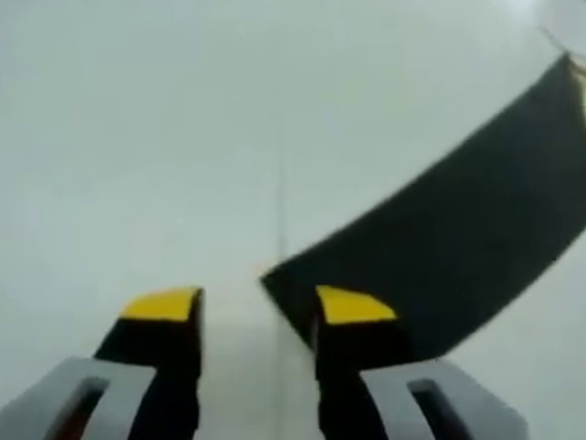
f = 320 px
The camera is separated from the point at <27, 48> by 0.223 m.
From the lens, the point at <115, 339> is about 0.077 m away.
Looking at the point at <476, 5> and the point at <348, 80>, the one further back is the point at <476, 5>.
